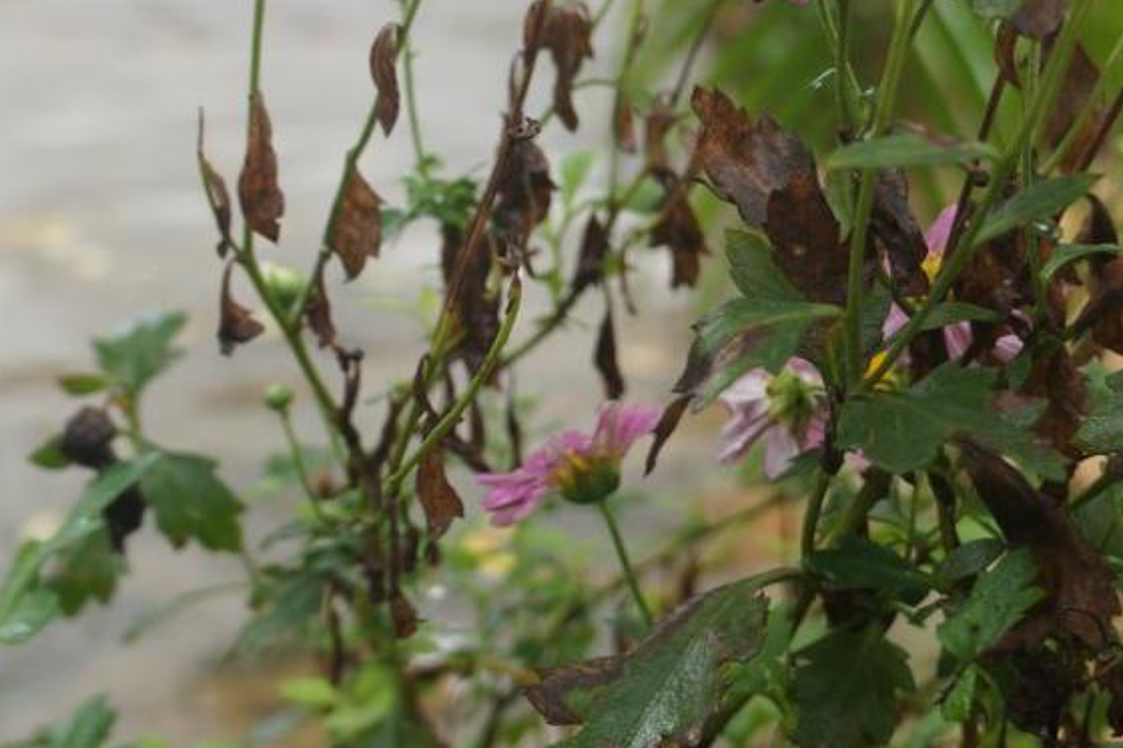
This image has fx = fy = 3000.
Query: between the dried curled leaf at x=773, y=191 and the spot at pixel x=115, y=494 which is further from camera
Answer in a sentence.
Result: Between the dried curled leaf at x=773, y=191 and the spot at pixel x=115, y=494, the one lying at greater depth is the spot at pixel x=115, y=494.
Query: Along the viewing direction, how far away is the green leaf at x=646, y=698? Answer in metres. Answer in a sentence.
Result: In this image, the depth of the green leaf at x=646, y=698 is roughly 0.517 metres.
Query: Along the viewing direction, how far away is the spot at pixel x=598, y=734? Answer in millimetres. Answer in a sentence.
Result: The spot at pixel x=598, y=734 has a depth from the camera of 515 millimetres.
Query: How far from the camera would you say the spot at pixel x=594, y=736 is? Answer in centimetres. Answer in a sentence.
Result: The distance from the camera to the spot at pixel x=594, y=736 is 51.5 centimetres.
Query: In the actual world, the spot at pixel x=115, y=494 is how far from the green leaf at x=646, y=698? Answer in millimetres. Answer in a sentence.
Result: The actual distance between the spot at pixel x=115, y=494 and the green leaf at x=646, y=698 is close to 196 millimetres.
